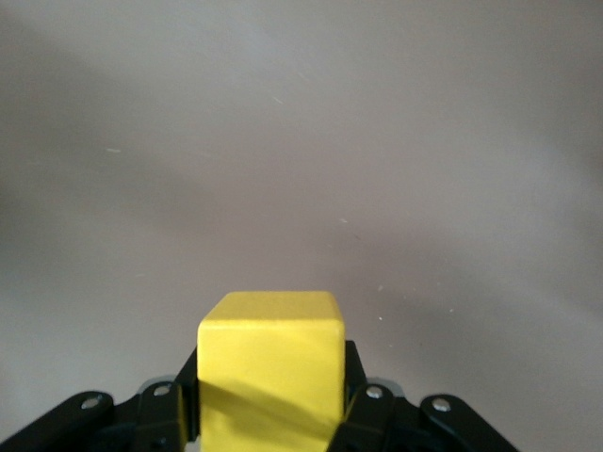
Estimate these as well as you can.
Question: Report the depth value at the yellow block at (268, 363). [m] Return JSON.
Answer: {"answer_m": 0.121}

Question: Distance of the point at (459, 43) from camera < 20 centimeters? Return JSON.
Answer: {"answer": false}

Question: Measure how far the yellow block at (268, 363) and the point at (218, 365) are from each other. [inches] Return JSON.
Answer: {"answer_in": 0.7}

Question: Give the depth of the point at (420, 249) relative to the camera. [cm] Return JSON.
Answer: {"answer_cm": 38.5}

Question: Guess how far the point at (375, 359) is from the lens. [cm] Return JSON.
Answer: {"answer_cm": 42.3}

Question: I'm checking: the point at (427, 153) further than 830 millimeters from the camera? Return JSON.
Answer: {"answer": false}

